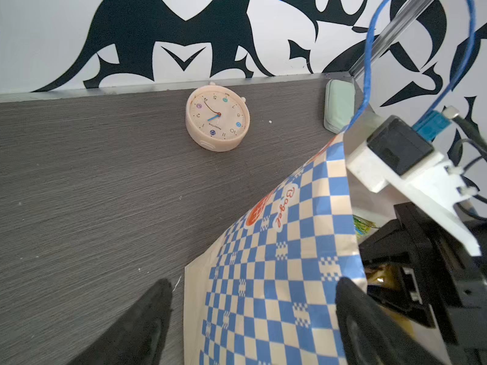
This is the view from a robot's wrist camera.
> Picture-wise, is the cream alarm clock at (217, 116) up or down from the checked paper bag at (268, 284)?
up
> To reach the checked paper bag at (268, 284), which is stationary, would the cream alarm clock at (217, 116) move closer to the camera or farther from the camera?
closer
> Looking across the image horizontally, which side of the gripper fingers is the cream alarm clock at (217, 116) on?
left
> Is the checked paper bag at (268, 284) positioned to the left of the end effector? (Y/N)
N
